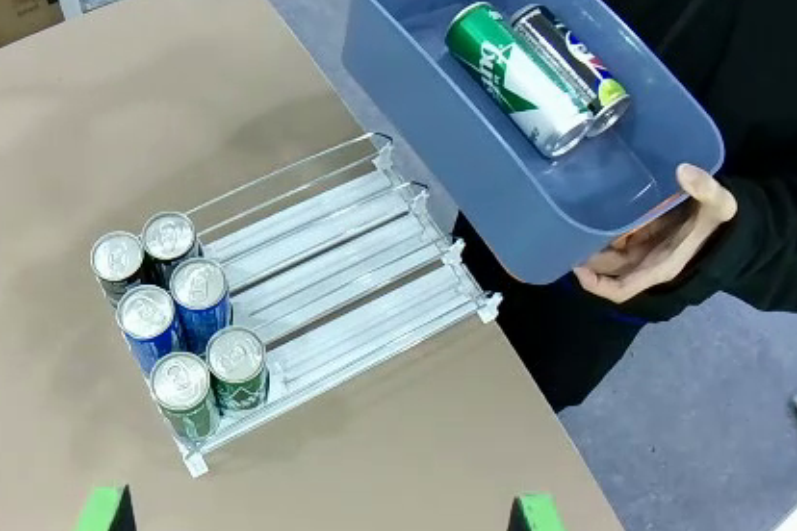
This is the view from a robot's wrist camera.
(1) To line the green can located at <522, 81> up horizontally with the dark can located at <179, 376> in the image, which way should it slide, right or left?
Options: left | right
Solution: left
(2) If arms enter from the left and right edges of the photo and the nearer arm always does the grasp, should the right arm take the green can located at <522, 81>?
Options: no | yes
Solution: yes
(3) Which would leave more of the scene visible when the robot holds it up to its camera, the green can located at <522, 81> or the blue plastic tub located at <543, 212>?
Options: the blue plastic tub | the green can
Solution: the green can
(4) If you need the shorter item, which of the blue plastic tub located at <543, 212> or the green can located at <522, 81> should you not choose?
Options: the green can | the blue plastic tub
Solution: the blue plastic tub
(5) Reading the photo as a north-up map, which of the dark can located at <179, 376> or the green can located at <522, 81> would you reach first when walking in from its northern edge?
Options: the dark can | the green can
Solution: the green can
(6) Reading the photo left to right like a line of English text, do you come to the blue plastic tub located at <543, 212> before or after the photo's centre?
Options: before | after
Solution: after
